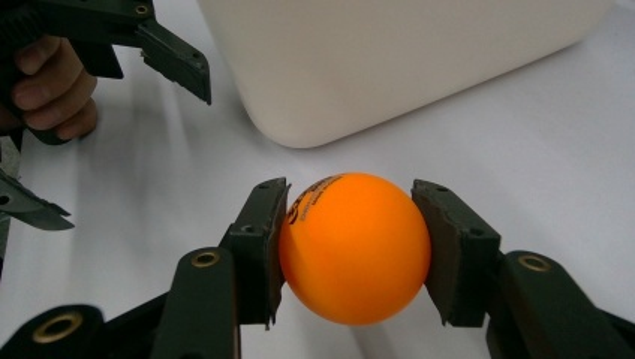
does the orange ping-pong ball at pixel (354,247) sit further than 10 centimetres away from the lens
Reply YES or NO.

NO.

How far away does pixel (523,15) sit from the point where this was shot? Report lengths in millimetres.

168 millimetres.

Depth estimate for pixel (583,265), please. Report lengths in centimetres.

14.1 centimetres.

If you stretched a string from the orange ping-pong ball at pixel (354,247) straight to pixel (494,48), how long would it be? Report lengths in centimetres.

16.9 centimetres.

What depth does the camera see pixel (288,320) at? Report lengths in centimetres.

14.1 centimetres.

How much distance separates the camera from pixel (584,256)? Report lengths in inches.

5.6 inches.

